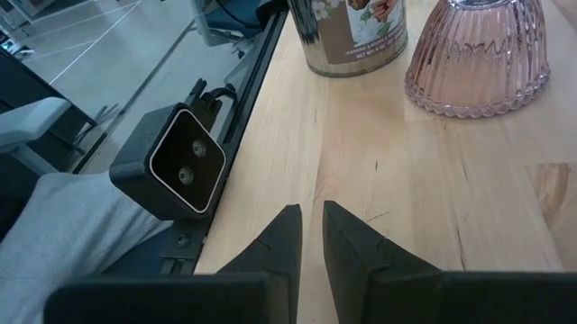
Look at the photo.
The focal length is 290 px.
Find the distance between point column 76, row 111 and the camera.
Close to 211.2 centimeters.
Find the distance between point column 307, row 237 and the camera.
Close to 14.0 centimeters.
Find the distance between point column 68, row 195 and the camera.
Close to 56.2 centimeters.
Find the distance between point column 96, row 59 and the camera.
Close to 301.9 centimeters.
